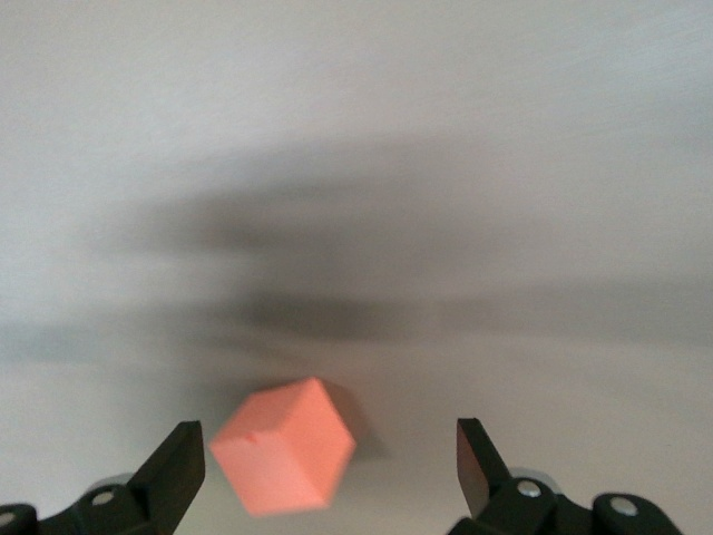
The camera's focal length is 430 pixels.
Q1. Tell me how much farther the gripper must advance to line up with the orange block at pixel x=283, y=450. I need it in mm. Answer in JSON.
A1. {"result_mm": 73}

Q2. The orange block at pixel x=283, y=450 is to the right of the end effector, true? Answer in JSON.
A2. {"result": false}

